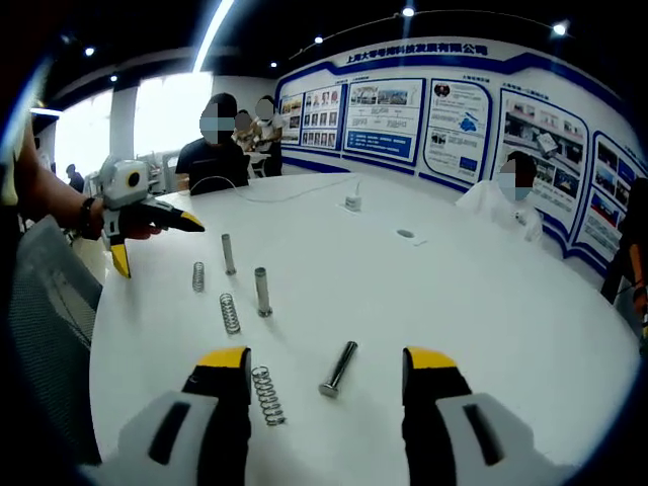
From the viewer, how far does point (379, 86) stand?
2.030 metres

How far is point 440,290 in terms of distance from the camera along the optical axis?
288mm

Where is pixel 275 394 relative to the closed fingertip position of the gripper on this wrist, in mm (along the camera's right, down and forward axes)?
(-47, 57, 18)

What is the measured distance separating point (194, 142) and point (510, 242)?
1.464 meters

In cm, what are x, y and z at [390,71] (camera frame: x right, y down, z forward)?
(75.8, -216.6, 181.8)

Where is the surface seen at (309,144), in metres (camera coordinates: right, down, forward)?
(-0.326, -1.887, 3.459)

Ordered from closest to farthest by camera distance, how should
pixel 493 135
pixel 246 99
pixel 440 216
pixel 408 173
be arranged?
pixel 440 216, pixel 493 135, pixel 408 173, pixel 246 99

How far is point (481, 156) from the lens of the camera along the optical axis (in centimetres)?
145.8

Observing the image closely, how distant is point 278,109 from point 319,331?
5.073 metres

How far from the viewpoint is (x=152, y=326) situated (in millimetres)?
171

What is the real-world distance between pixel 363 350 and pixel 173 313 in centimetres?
22.0

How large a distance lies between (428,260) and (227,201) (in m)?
0.542

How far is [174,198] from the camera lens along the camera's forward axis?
1.932 feet

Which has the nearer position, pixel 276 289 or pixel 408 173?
pixel 276 289

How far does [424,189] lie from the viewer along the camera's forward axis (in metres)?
2.095

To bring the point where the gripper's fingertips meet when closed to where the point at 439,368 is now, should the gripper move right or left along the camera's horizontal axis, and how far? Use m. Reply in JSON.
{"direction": "right", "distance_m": 0.046}

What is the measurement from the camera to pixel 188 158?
0.830 meters

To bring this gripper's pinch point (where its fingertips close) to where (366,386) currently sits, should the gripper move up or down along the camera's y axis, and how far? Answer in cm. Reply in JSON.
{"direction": "down", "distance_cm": 5.8}

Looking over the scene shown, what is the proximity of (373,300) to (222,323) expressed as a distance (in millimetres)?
183

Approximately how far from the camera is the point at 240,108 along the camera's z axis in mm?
3706

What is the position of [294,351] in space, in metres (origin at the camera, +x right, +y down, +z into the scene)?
(-0.032, 0.097, 0.185)

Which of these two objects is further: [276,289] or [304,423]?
[276,289]

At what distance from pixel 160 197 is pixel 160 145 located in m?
4.145

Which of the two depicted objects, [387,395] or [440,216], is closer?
[387,395]

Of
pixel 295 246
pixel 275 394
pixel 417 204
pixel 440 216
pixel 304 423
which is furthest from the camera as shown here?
pixel 417 204

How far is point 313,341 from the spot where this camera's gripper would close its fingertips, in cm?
8.1

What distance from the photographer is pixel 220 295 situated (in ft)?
0.785
